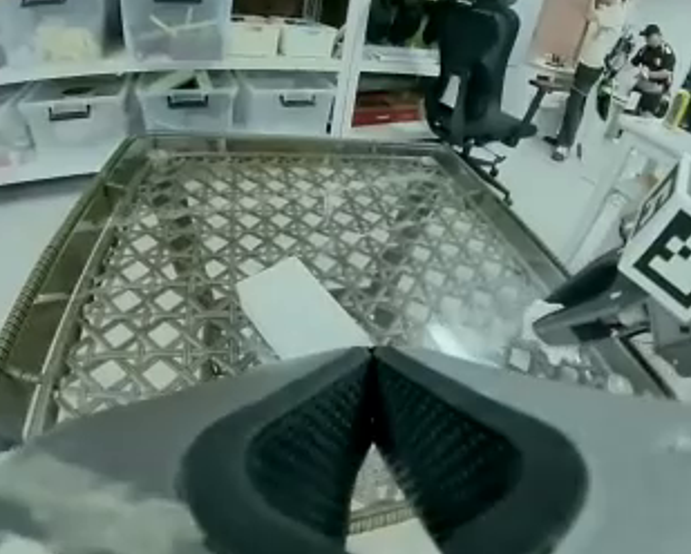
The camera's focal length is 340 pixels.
(1) From where the camera stands, is the spot at <499, 139> or the spot at <164, 10> closer?
Solution: The spot at <164, 10>
(2) What distance separates the spot at <282, 168> from the camera? Roughly is fine.
Solution: ~20 in
(3) I'd like the distance from the camera to the spot at <249, 199>. Roughly is fine.
Solution: ~18 in
(4) From the spot at <282, 168>, how far is the spot at <486, 92>? Roughly is fine.
Solution: ~48 in
